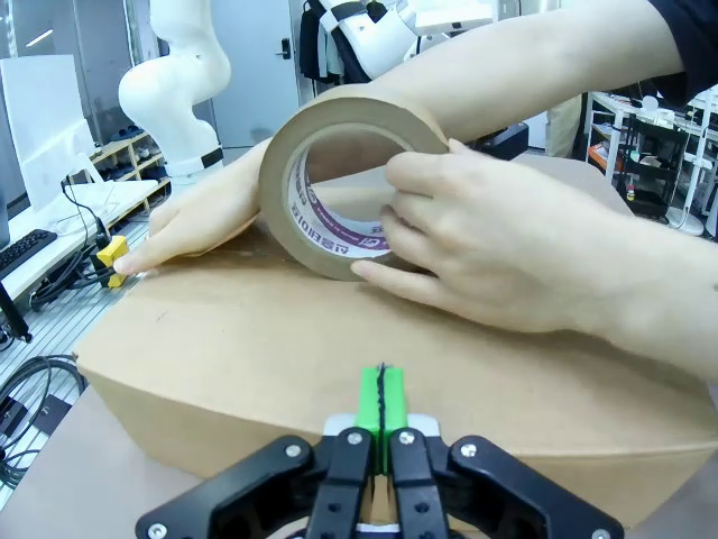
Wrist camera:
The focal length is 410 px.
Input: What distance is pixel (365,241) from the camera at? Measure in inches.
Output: Depth: 9.8 inches.
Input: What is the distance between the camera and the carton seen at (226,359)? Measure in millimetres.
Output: Approximately 190 millimetres.
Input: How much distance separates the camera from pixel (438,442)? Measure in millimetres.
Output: Depth: 115 millimetres.
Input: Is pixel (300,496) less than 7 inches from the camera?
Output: yes
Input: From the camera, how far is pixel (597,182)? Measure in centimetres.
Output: Maybe 61.8 centimetres.
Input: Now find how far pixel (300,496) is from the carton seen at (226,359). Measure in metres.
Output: Estimated: 0.099 metres.
